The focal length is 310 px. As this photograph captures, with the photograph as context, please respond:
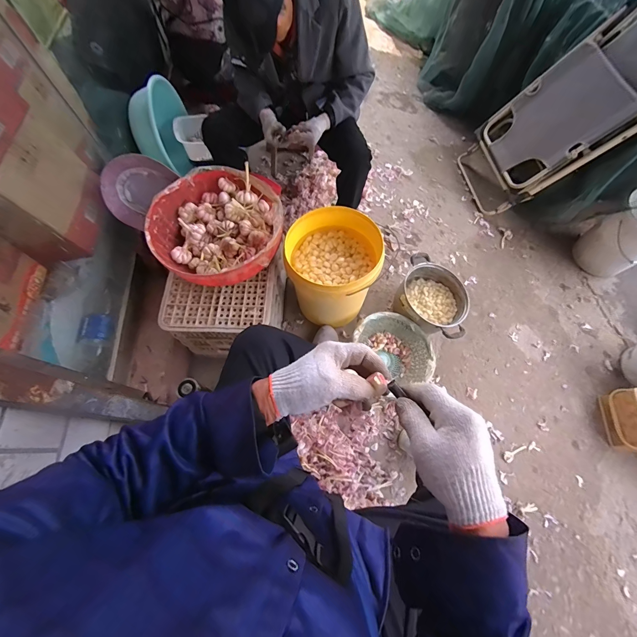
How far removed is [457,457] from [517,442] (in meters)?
1.328

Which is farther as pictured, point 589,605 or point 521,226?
point 521,226

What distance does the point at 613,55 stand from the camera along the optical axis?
64.61 inches

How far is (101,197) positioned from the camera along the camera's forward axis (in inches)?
49.08

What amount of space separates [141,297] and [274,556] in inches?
50.07

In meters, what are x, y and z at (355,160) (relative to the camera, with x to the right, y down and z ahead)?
(0.145, -0.625, 1.211)

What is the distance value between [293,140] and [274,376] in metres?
1.181

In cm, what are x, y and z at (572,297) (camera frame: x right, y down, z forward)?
(158.1, -13.2, 191.1)

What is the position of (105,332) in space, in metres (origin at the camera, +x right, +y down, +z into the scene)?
(-0.855, 0.058, 1.233)

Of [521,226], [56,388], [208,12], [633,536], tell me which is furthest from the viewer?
[521,226]

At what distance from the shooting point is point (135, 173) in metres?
1.213

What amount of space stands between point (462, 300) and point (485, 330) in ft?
1.030

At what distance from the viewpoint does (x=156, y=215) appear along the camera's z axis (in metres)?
1.070

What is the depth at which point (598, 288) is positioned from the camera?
2.022m

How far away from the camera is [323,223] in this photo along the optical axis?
1.102 meters

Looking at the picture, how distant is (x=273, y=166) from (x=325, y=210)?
95.4cm

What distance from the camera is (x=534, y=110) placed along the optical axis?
187.1 cm

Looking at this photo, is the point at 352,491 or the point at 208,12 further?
the point at 208,12

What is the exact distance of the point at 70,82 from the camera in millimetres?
1575

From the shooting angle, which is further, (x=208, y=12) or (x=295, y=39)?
(x=208, y=12)

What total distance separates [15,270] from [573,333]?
104.55 inches

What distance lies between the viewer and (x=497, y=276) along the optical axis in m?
1.795

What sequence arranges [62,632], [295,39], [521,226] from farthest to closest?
[521,226] → [295,39] → [62,632]
